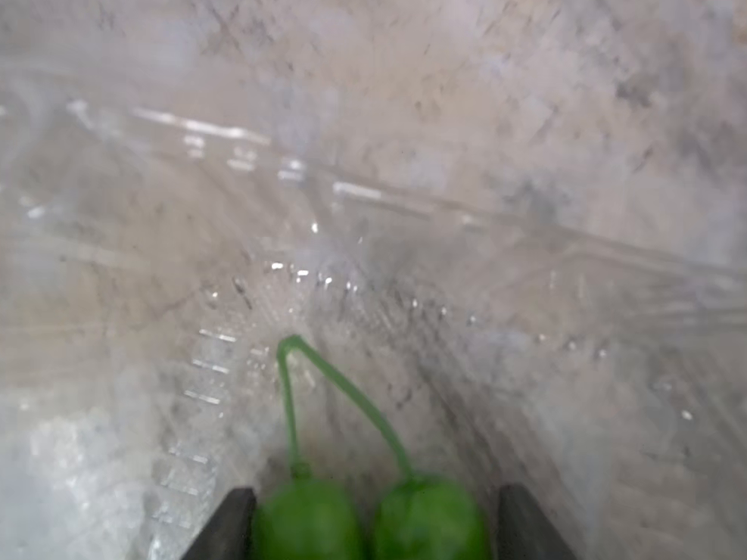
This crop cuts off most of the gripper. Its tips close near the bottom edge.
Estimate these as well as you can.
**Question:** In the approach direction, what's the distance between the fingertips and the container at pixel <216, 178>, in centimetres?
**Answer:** ~3.9 centimetres.

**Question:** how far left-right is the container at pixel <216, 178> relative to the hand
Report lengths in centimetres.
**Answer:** 3.5 centimetres to the left.

